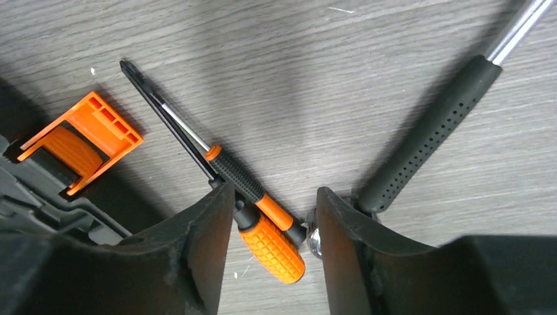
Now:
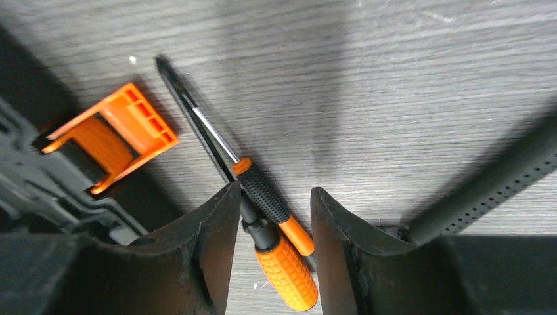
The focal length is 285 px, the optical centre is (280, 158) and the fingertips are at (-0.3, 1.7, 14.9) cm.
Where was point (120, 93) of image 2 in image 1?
[84, 101]
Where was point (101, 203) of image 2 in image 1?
[75, 203]
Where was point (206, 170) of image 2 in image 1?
[173, 166]
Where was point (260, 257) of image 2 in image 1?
[243, 236]
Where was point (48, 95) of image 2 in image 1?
[15, 110]
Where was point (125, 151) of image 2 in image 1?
[94, 155]
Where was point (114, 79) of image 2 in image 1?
[77, 90]
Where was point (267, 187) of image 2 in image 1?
[238, 170]
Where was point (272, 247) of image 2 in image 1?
[253, 225]
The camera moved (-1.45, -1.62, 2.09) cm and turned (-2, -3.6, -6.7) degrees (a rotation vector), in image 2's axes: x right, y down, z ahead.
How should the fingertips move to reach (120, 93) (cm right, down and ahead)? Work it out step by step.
In image 1: (84, 101)
Lens distortion: small
With the camera's turn undone = (84, 101) rotated by (2, 3.6, 6.7) degrees = (116, 72)
Parallax in y = 72 - 93 = -21 px
Pixels from centre = 72 - 158 = -86 px
Depth = (focal length * move down - pixels from centre * move ahead) / parallax = (285 * (-1.62) - (-86) * 2.09) / (-21) = (-461.7 - (-179.74)) / (-21) = -281.96 / (-21) = 13.4 cm
Right of the camera = (x - centre x) * depth / focal length = (120 - 280) * 13.4 / 285 = -7.5 cm
Down from the camera = (y - centre y) * depth / focal length = (93 - 158) * 13.4 / 285 = -3.1 cm
Offset = (right, down, depth) - fingertips = (-7.5, -3.1, 13.4) - (-0.3, 1.7, 14.9) = (-7.2, -4.8, -1.5) cm
Between the fingers? no
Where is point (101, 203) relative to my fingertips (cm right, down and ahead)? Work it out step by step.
In image 1: (75, 203)
Lens distortion: small
With the camera's turn undone = (75, 203) rotated by (2, 3.6, 6.7) degrees = (99, 169)
Parallax in y = 169 - 203 = -34 px
Pixels from centre = 169 - 158 = 11 px
Depth = (focal length * move down - pixels from centre * move ahead) / parallax = (285 * (-1.62) - 11 * 2.09) / (-34) = (-461.7 - 22.99) / (-34) = -484.69 / (-34) = 14.3 cm
Right of the camera = (x - centre x) * depth / focal length = (101 - 280) * 14.3 / 285 = -9.0 cm
Down from the camera = (y - centre y) * depth / focal length = (203 - 158) * 14.3 / 285 = 2.3 cm
Offset = (right, down, depth) - fingertips = (-9.0, 2.3, 14.3) - (-0.3, 1.7, 14.9) = (-8.7, 0.6, -0.6) cm
Between the fingers? no
